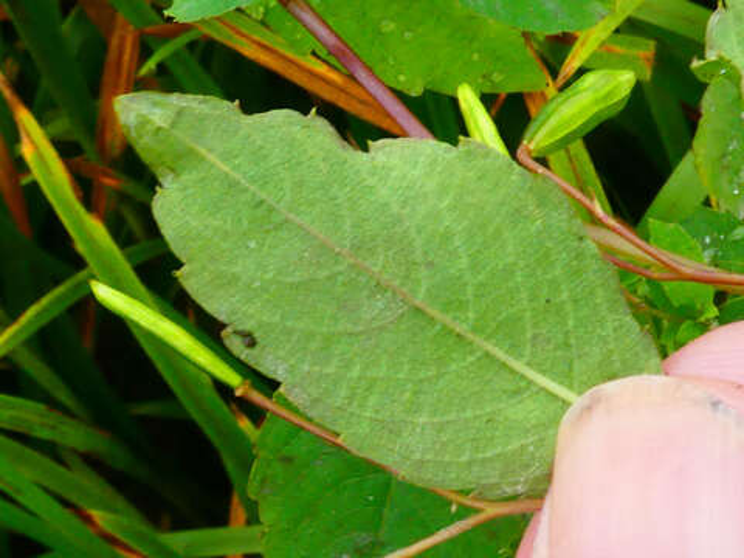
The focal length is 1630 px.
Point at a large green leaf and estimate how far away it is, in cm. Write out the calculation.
Pixel: (392, 284)
Edge pixels: (123, 121), (578, 391)
Apparent size = √((578 - 123)² + (391 - 121)²) = 529 px
True size ≈ 7.0 cm
Depth = focal length × true size / apparent size = 1630 × 7.0 / 529 = 21.6 cm
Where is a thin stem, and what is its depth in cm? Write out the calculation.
Pixel: (338, 444)
Edge pixels: (236, 394), (537, 509)
Apparent size = √((537 - 236)² + (509 - 394)²) = 322 px
True size ≈ 4.2 cm
Depth = focal length × true size / apparent size = 1630 × 4.2 / 322 = 21.3 cm
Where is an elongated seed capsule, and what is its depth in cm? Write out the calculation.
Pixel: (578, 110)
Edge pixels: (527, 144), (631, 72)
Apparent size = √((631 - 527)² + (144 - 72)²) = 126 px
True size ≈ 1.9 cm
Depth = focal length × true size / apparent size = 1630 × 1.9 / 126 = 24.6 cm
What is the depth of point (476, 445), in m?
0.220
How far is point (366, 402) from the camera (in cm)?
21.7
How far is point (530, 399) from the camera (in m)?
0.222
